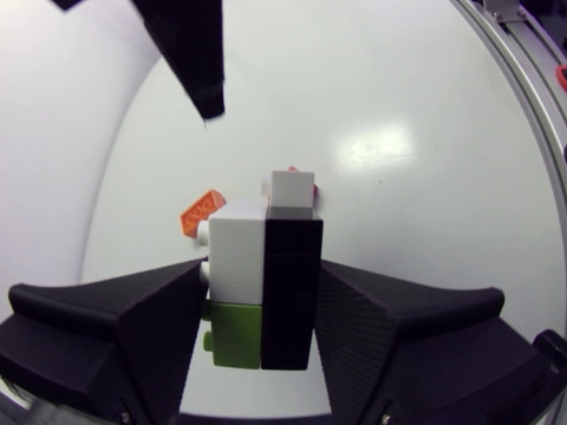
Which is further into the scene, point (447, 129) or point (281, 112)? Point (281, 112).
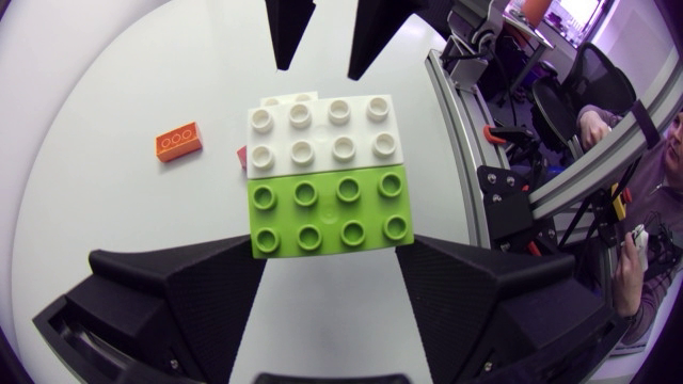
Which is further into the scene, point (304, 283) or point (369, 96)? Point (304, 283).
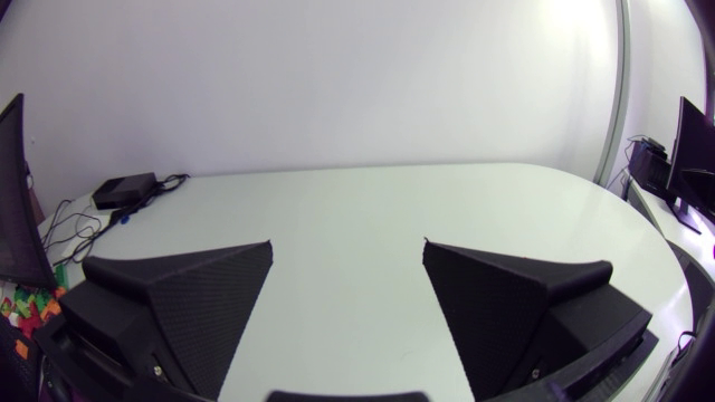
Which is further into the scene, point (349, 312) or point (286, 26)? Point (286, 26).
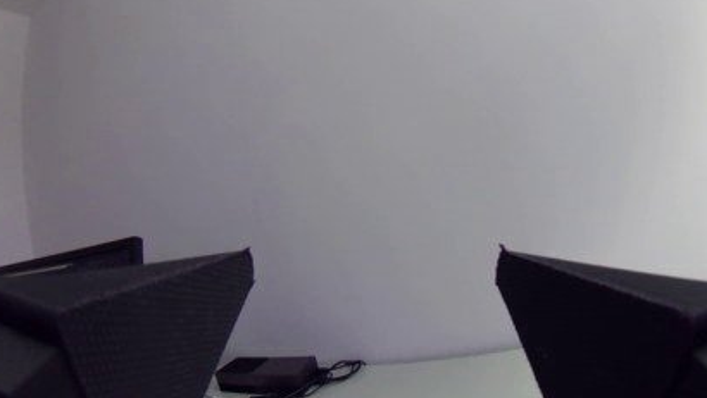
Which is further into the scene, point (697, 271) or point (69, 81)? Point (69, 81).
